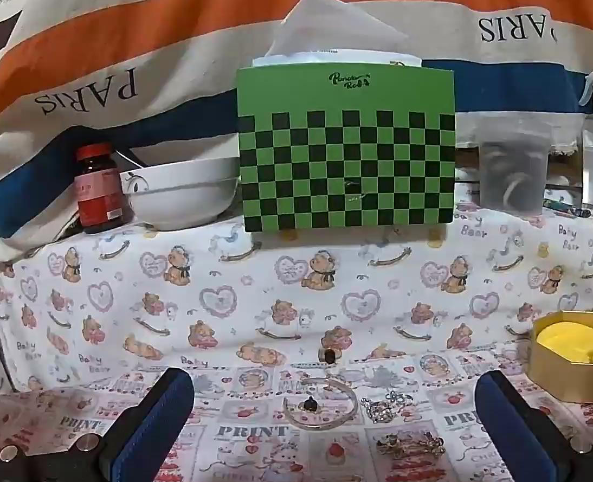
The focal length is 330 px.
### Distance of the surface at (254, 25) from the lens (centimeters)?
32.0cm.

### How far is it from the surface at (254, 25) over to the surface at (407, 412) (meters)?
0.415m.

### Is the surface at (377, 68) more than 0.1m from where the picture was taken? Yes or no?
Yes.

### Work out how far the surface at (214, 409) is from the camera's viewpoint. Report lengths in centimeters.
24.6cm.

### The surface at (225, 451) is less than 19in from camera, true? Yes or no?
Yes.

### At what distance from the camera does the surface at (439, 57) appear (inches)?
12.5in.

